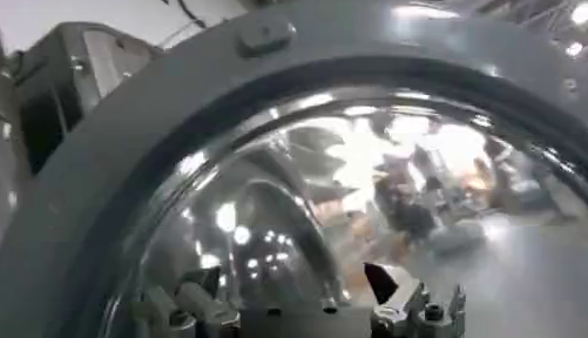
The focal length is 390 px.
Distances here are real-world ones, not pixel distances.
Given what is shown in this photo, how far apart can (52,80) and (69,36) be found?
5.9cm

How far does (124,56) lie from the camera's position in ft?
1.690

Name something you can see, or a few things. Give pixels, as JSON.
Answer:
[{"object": "door", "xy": [126, 151]}]

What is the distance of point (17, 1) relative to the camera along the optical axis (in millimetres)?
1432

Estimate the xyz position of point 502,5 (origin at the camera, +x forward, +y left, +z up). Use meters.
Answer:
(7.184, -3.746, 2.938)

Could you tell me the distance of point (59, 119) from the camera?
444mm

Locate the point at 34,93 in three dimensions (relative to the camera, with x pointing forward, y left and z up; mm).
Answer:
(453, 314, 92)

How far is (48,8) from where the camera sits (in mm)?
1567

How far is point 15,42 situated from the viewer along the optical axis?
4.401 ft

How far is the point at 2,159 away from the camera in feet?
1.043

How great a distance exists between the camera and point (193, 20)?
267.9 centimetres

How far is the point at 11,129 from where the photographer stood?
33.8 centimetres
